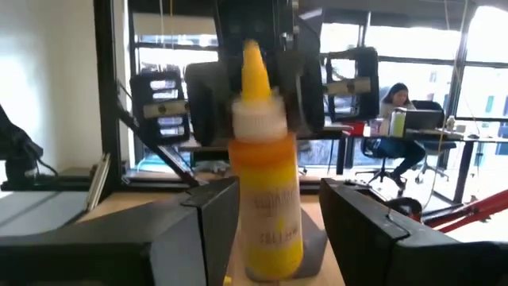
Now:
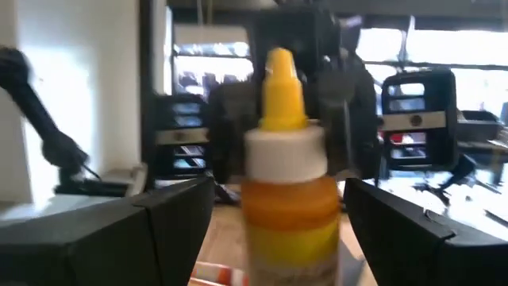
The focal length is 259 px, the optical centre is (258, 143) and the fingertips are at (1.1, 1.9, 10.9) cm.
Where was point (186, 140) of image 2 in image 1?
[169, 112]
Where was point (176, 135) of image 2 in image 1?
[160, 108]
